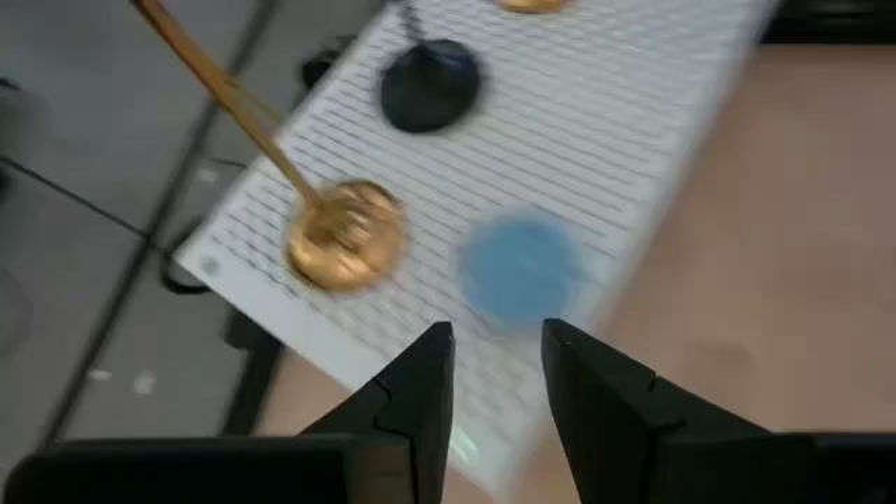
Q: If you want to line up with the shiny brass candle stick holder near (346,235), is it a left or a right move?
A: Left
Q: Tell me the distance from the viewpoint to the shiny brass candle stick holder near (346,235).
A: ~0.229m
